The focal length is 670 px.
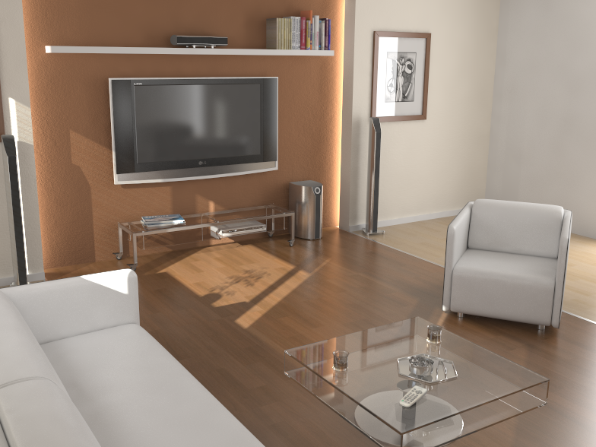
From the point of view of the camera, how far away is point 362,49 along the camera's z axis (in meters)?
6.54

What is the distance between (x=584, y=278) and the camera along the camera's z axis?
553 cm

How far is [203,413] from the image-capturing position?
2646 millimetres

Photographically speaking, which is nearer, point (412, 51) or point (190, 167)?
point (190, 167)

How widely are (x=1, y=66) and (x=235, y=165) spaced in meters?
2.18

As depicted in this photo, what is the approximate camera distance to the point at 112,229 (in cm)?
584

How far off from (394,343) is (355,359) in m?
0.30

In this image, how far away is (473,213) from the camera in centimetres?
502

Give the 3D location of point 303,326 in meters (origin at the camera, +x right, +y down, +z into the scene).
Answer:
(0.04, 0.68, 4.49)

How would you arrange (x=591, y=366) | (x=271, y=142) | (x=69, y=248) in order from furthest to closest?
(x=271, y=142) → (x=69, y=248) → (x=591, y=366)

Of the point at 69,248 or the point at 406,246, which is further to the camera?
the point at 406,246

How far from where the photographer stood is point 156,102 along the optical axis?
18.8ft

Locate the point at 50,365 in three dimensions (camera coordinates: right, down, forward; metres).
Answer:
(-0.91, 0.52, 2.47)

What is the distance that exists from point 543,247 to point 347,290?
1.46 metres

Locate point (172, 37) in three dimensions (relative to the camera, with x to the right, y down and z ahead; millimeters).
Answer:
(-1066, -1575, 5699)

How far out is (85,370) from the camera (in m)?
3.01

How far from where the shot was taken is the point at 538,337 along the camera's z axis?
4.36 m

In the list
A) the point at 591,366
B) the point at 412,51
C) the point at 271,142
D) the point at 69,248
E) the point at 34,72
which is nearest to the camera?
the point at 591,366

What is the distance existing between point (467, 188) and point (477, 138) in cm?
58

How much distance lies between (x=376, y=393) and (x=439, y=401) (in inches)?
10.7

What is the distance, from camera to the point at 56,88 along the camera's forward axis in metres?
5.35

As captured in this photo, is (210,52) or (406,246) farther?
(406,246)

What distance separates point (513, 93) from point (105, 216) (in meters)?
4.53
